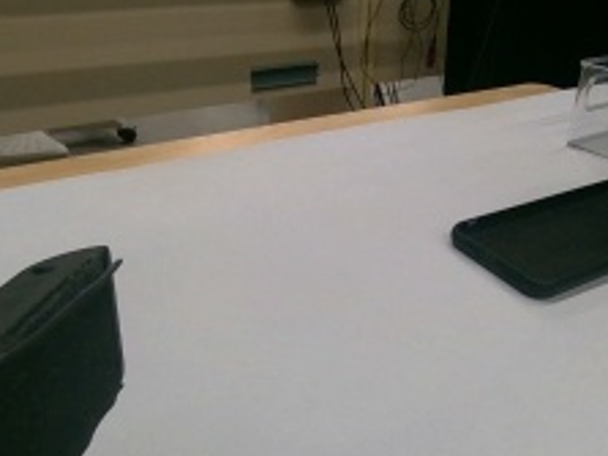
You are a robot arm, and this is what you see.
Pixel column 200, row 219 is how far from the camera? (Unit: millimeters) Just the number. 379
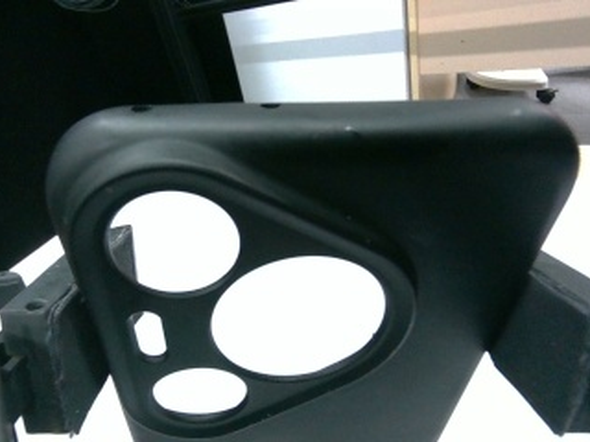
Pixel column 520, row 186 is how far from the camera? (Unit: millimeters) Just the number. 66
